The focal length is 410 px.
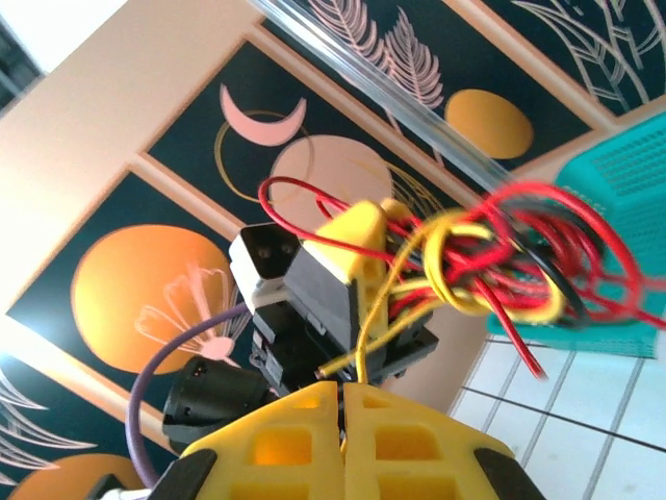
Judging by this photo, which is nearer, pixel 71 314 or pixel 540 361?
pixel 540 361

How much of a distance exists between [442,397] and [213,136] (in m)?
0.665

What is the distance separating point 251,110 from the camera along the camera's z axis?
2.632 feet

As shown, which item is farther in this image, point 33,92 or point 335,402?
point 33,92

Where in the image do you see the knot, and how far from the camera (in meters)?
(488, 266), 0.150 meters

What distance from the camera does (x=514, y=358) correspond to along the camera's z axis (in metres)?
0.676

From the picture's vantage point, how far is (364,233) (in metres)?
0.185

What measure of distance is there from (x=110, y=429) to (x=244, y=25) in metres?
0.785

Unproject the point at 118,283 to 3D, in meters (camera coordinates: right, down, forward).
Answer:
(-0.369, 0.051, 0.703)

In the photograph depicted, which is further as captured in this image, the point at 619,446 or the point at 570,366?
the point at 570,366

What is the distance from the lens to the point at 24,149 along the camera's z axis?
0.692 metres

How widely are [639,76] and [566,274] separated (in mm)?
602

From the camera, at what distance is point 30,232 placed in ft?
2.221

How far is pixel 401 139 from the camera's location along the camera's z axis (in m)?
0.872

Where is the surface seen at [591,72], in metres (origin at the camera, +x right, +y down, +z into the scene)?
(0.380, -0.267, 0.598)

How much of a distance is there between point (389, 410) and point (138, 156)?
30.77 inches

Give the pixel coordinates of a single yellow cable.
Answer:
(366, 331)

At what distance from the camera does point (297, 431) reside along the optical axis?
0.070 meters

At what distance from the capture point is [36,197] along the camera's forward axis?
686 millimetres
